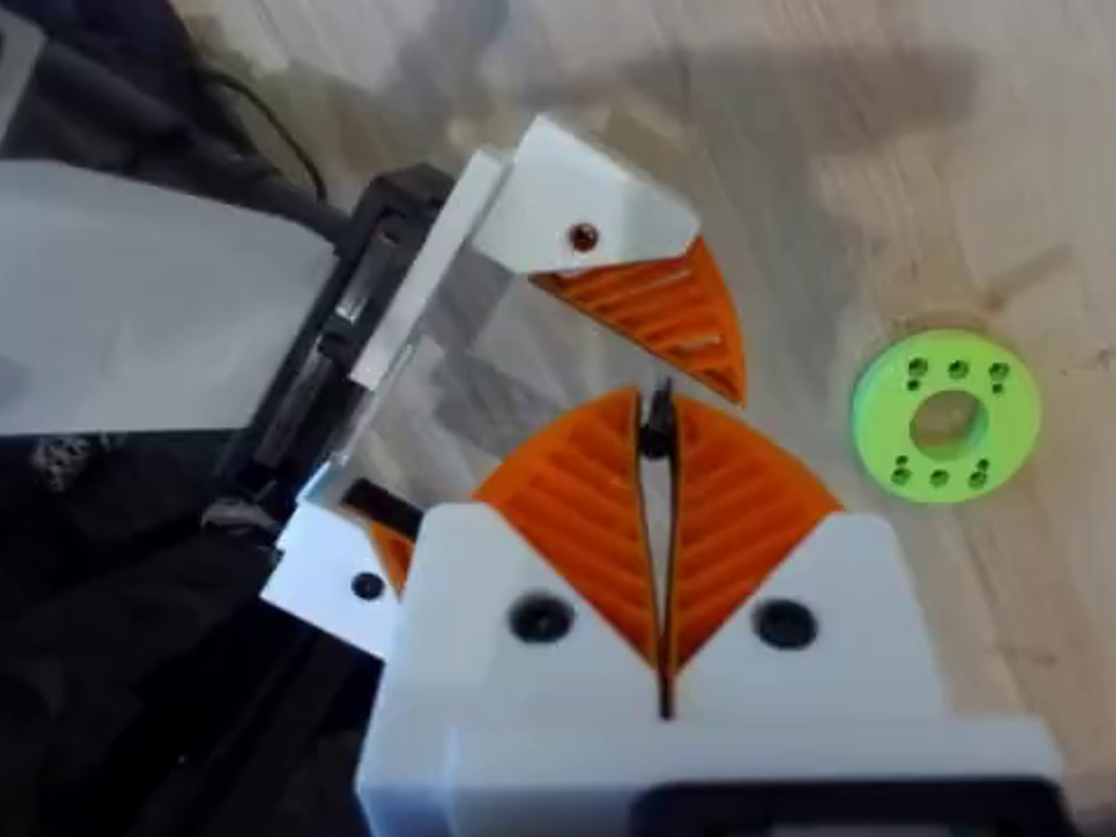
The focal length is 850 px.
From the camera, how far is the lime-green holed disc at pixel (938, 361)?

approx. 40.4 cm

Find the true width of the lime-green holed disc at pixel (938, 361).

approx. 9.0 cm

